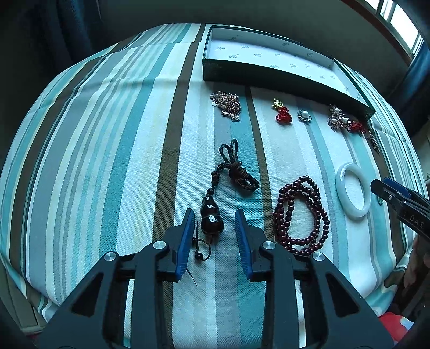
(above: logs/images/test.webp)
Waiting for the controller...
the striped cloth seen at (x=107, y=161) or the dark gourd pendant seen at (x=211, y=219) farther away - The striped cloth.
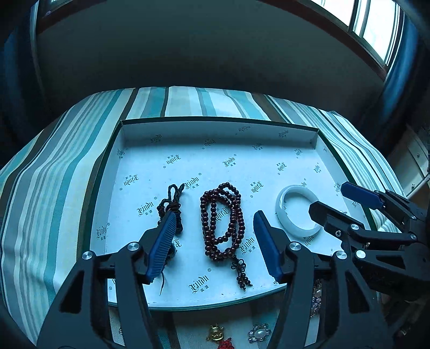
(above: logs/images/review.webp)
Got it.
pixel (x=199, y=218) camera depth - 161 millimeters.
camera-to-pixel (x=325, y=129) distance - 380 millimeters.
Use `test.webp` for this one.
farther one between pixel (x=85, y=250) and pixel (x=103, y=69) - Pixel (x=103, y=69).
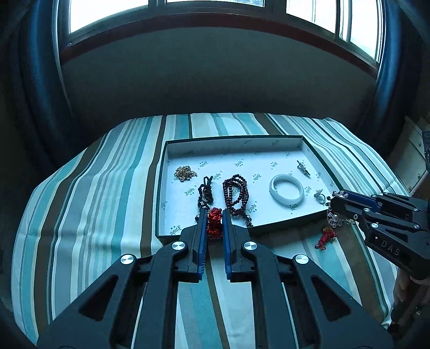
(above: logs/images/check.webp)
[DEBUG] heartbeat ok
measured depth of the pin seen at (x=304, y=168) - 319 millimeters.
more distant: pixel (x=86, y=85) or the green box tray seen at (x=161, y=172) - Pixel (x=86, y=85).
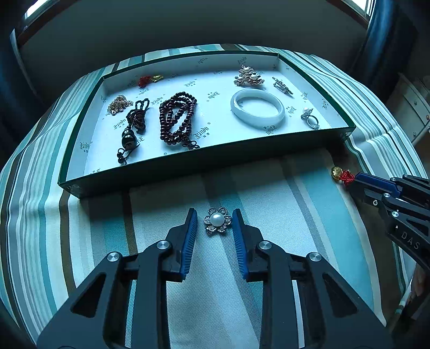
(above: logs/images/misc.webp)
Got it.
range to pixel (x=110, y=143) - 162 millimeters.
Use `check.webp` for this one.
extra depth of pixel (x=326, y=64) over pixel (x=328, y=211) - 449 millimeters.
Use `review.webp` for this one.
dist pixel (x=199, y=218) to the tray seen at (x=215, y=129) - 127 millimeters.
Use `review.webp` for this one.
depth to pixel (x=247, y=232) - 158 millimeters.
